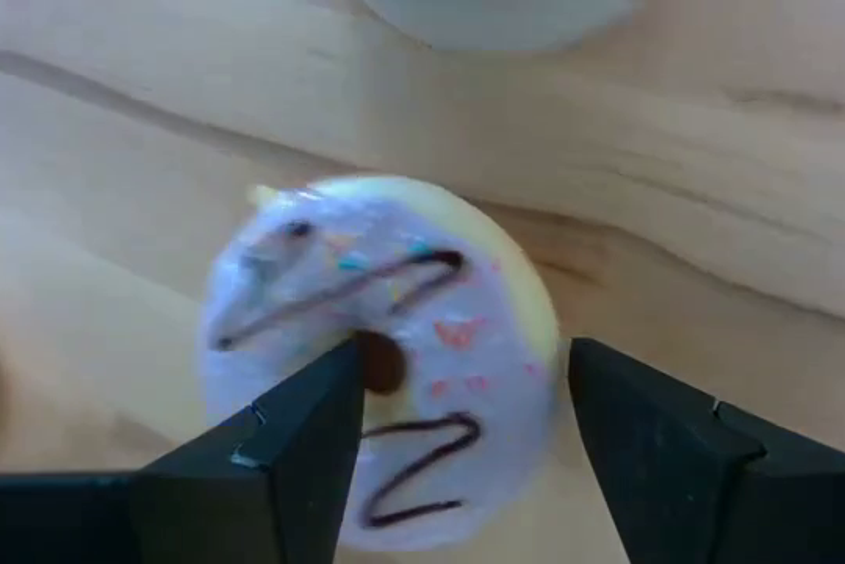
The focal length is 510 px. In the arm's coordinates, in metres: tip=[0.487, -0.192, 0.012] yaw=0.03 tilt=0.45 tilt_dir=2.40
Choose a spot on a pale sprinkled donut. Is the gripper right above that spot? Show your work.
Pale sprinkled donut: pixel (377, 353)
Going straight down, the gripper lands at: (477, 368)
Error right in the picture ≈ -0.020 m
Error up in the picture ≈ 0.004 m
Picture right, in the arm's axes = (cos(yaw), sin(yaw)) = (cos(0.03), sin(0.03)) = (1.000, 0.030)
Picture up, in the arm's axes = (-sin(yaw), cos(yaw)) = (-0.030, 1.000)
Move = error right × picture right + error up × picture up = -0.020 × (1.000, 0.030) + 0.004 × (-0.030, 1.000) = (-0.020, 0.003) m
Target = tip + move = (0.487, -0.192) + (-0.020, 0.003) = (0.467, -0.189) m
Distance to move = √((-0.020)² + 0.003²) = 0.02022 m
Lined up (within 0.02 m)? 0.02022 ≥ 0.02, so no
